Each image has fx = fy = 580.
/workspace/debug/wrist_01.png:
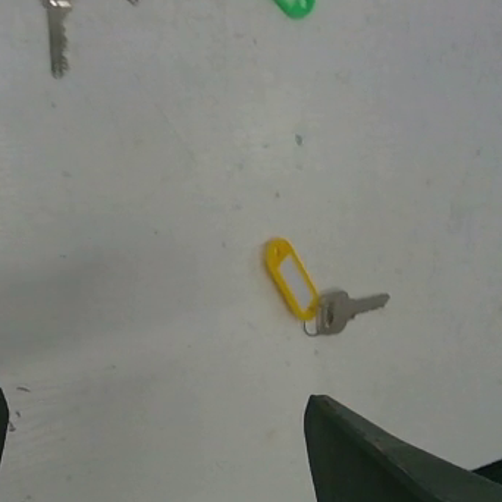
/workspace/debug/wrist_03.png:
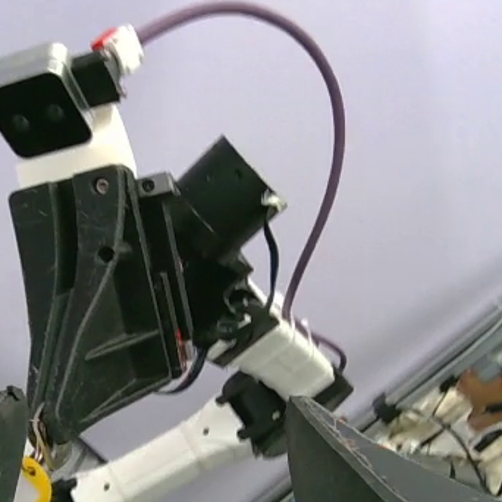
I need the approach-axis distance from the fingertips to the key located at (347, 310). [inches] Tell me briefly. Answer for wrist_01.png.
About 5.4 inches.

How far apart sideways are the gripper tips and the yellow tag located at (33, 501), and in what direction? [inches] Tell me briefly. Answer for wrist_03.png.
Maybe 1.6 inches to the left.

